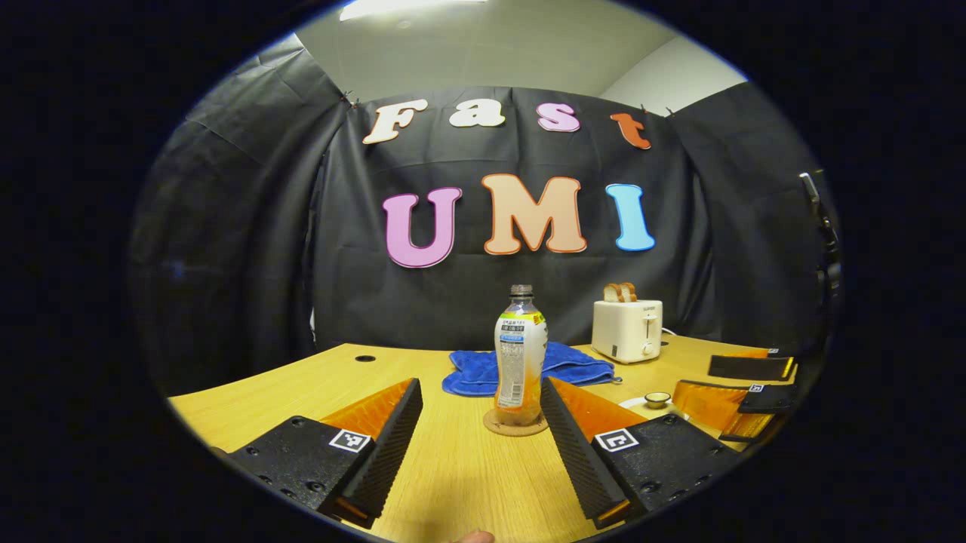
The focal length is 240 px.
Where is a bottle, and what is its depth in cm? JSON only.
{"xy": [521, 323], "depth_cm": 24.6}
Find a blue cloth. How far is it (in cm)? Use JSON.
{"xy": [571, 366], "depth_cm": 40.8}
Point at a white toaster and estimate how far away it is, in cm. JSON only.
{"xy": [629, 321], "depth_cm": 46.6}
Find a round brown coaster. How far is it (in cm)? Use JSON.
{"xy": [501, 428], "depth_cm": 23.6}
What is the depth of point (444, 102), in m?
0.848
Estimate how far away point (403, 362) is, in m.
0.531
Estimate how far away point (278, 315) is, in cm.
55.7
